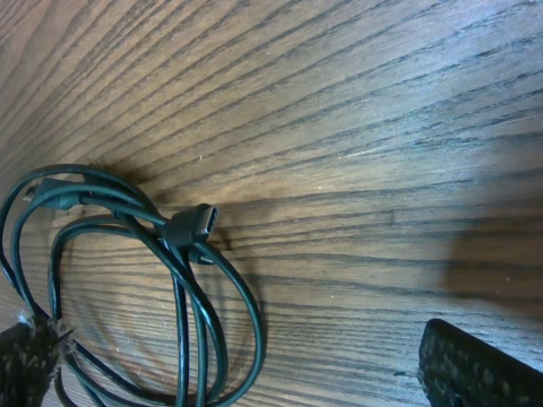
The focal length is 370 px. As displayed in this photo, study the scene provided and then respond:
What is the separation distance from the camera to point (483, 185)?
0.341 ft

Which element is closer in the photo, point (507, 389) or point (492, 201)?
point (507, 389)

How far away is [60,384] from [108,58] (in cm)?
23.4

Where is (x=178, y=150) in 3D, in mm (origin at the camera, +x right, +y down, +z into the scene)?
(-41, -23, 159)

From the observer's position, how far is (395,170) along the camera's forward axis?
115mm

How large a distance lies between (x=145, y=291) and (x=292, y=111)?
0.406 feet

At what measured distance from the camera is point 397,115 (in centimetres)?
11.1

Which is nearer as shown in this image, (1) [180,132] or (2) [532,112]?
(2) [532,112]

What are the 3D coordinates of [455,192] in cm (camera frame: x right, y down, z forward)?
(5.2, -0.3, 10.8)

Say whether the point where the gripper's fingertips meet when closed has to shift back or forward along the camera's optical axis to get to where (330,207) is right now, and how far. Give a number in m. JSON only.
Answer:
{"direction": "forward", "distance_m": 0.033}

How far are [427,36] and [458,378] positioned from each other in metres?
0.09

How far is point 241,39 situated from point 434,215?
89 mm

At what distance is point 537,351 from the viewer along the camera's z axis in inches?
4.12

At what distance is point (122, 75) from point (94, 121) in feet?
0.11

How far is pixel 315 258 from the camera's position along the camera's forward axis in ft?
0.44

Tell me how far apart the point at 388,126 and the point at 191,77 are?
8.1 cm

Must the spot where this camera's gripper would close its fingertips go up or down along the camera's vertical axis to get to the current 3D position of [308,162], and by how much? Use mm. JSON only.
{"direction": "up", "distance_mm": 49}

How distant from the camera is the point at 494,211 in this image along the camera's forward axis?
4.08 inches

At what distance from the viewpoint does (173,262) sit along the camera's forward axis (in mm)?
150

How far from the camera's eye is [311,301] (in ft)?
0.45

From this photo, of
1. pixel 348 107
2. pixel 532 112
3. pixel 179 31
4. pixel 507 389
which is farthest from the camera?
pixel 179 31

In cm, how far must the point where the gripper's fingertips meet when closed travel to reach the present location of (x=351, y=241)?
5.1

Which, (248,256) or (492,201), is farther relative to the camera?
(248,256)

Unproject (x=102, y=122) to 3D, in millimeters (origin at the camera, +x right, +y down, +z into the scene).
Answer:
(-88, -42, 183)

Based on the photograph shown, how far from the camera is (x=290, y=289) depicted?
142 millimetres

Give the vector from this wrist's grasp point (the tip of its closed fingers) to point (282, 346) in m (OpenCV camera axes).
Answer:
(0.012, 0.023, 0.055)

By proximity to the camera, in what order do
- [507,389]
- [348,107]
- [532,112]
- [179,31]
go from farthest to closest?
[179,31] > [348,107] > [532,112] > [507,389]
